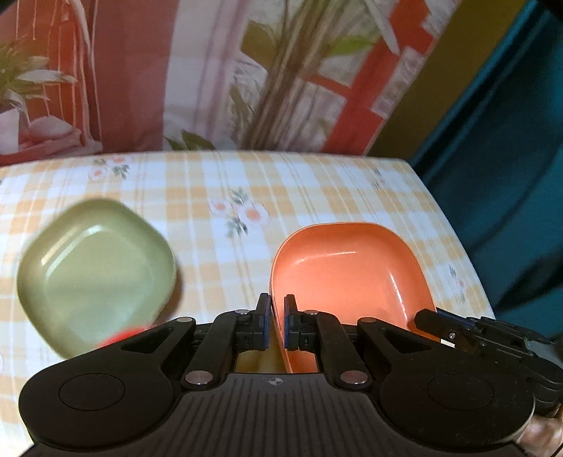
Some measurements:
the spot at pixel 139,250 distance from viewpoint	9.0 inches
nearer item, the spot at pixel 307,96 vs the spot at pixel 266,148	the spot at pixel 307,96
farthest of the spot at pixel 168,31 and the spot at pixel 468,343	the spot at pixel 168,31
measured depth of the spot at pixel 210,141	16.3 inches
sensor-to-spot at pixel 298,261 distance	7.8 inches
